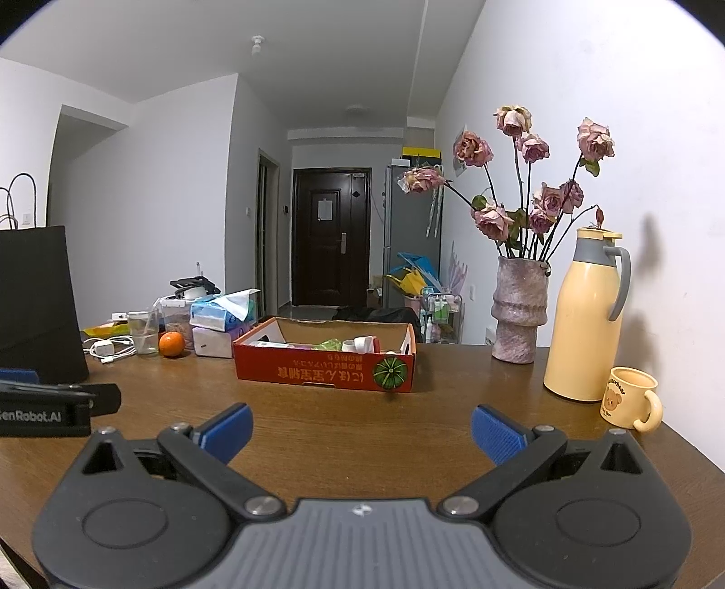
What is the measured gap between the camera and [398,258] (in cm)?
325.5

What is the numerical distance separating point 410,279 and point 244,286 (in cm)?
175.8

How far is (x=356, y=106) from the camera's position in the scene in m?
3.503

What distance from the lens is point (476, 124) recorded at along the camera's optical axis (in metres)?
1.807

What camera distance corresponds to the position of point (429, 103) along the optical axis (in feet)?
9.904

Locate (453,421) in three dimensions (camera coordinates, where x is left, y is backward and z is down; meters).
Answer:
(-0.136, -0.486, 0.143)

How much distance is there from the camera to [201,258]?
2.843 m

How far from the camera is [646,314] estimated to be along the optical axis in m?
0.536

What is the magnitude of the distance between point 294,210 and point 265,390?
4.757 meters

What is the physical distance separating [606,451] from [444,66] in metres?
3.143

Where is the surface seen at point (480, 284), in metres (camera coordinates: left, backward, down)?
(-0.691, -1.901, -0.254)

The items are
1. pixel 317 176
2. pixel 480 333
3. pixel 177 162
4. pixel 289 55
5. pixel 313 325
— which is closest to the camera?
pixel 313 325

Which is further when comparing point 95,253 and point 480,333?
point 95,253

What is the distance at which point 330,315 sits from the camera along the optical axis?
15.217ft

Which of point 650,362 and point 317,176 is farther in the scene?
point 317,176

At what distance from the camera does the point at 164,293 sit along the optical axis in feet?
9.529

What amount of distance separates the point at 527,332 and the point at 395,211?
8.872 ft

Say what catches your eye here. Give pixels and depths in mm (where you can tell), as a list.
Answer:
- red cardboard box [325, 374]: 588 mm
- bear mug [630, 398]: 404 mm
- yellow thermos [584, 318]: 501 mm
- wooden table [362, 422]: 483 mm
- black paper bag [36, 303]
